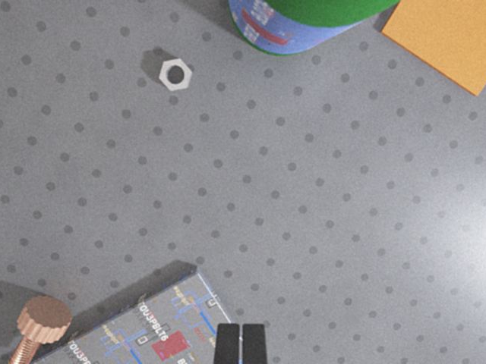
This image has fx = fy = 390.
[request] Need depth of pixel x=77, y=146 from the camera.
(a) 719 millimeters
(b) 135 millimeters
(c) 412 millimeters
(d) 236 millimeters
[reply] (d)
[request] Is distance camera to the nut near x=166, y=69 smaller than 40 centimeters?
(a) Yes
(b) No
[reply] (a)
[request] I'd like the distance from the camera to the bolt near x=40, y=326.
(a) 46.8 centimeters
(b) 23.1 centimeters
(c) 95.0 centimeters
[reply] (b)
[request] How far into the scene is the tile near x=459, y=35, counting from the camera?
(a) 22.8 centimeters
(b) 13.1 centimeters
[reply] (a)
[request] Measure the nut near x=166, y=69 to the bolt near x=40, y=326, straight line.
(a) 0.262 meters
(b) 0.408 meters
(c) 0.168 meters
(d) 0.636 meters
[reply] (c)
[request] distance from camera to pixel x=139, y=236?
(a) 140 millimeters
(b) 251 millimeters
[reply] (b)
